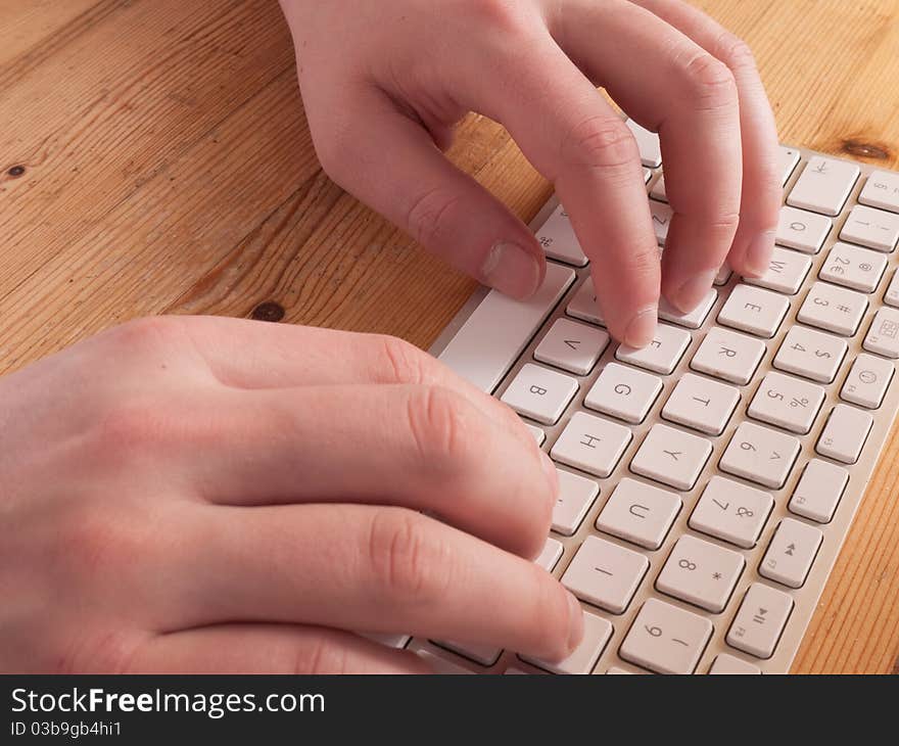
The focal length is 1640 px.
(1) Which has the larger depth value, the surface at 381,612 or the keyboard key at 503,330?
Solution: the keyboard key at 503,330
(2) the depth at the surface at 110,132? In centimetres, please.
Solution: about 48.9 cm
(3) In the actual world, the surface at 16,610 is how far from the keyboard key at 503,330? In centimetres, please.
Solution: about 14.7 cm
(4) Is the surface at 16,610 less than 51 cm from the camera?
Solution: yes
(5) the camera and the surface at 729,408 less than 20 cm apart?
Solution: no
(6) I need the actual distance from the surface at 729,408 to the surface at 110,132, not the on-screen one. In centimetres, please.
Solution: about 20.7 cm
